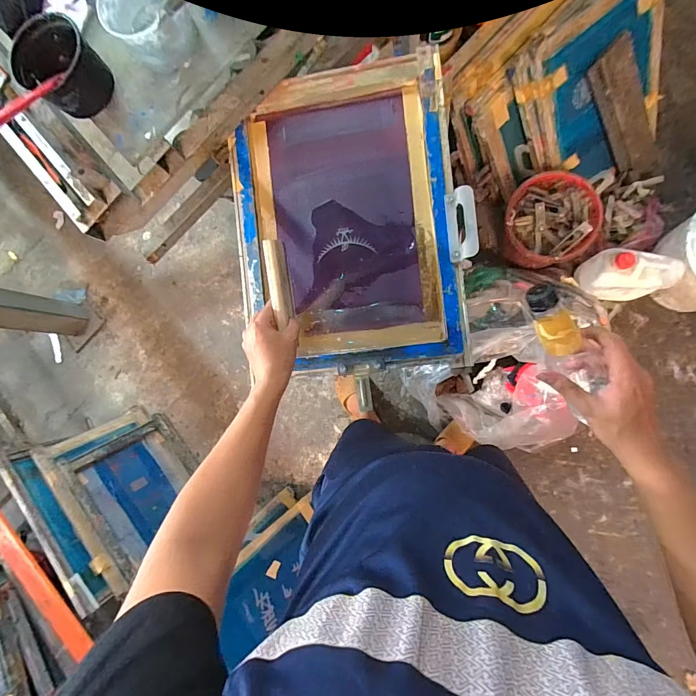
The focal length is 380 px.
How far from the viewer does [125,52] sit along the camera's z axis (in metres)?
0.632

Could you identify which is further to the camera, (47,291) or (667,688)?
(47,291)

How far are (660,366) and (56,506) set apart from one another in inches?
75.87

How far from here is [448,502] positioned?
33.2 cm

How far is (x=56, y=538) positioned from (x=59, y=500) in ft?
0.360

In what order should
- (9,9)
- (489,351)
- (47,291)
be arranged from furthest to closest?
1. (47,291)
2. (489,351)
3. (9,9)

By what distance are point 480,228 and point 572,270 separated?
0.322m

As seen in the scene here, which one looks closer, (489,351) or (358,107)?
(358,107)

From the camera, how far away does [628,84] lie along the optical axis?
3.214 ft

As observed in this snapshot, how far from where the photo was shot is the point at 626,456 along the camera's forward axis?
15.78 inches

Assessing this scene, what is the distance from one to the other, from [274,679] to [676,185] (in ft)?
5.336

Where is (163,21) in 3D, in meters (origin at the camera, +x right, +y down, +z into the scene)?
(-0.264, -0.466, 0.541)

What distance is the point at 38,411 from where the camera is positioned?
1.536 m

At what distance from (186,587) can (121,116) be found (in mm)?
708

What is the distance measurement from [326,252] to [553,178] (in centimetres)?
77.6

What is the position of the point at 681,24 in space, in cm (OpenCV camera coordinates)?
(99.2, -96.2, 112.7)

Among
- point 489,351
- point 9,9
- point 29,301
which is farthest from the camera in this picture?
point 29,301

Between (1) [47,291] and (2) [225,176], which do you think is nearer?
(2) [225,176]

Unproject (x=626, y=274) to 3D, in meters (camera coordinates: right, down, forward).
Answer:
(0.749, -0.198, 1.018)

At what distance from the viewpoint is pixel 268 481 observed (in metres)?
1.374

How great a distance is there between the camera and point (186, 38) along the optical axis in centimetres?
58.1

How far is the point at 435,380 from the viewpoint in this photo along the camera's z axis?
3.700 ft

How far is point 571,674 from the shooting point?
19.7cm
